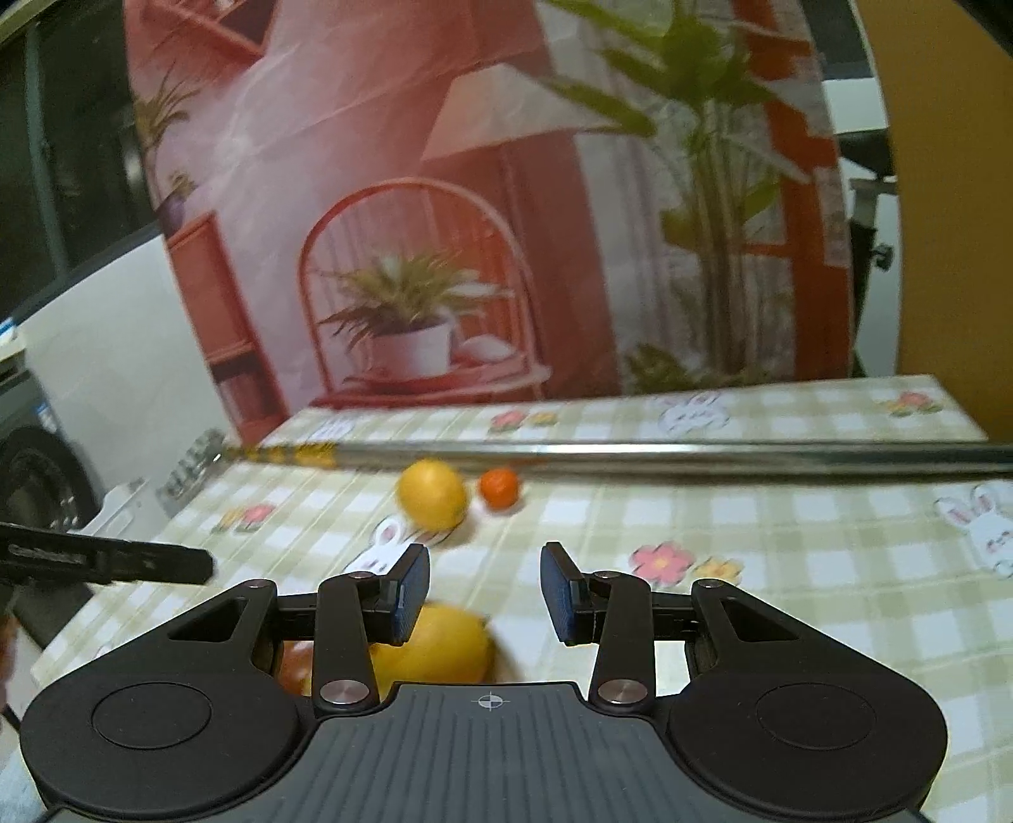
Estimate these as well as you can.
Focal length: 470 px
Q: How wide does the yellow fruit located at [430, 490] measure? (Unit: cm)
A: 6.1 cm.
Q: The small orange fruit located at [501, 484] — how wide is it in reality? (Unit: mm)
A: 33 mm.
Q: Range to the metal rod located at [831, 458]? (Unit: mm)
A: 292 mm.
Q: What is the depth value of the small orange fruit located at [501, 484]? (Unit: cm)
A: 38.2 cm.
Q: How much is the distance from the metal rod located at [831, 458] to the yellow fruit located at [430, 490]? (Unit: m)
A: 0.316 m.
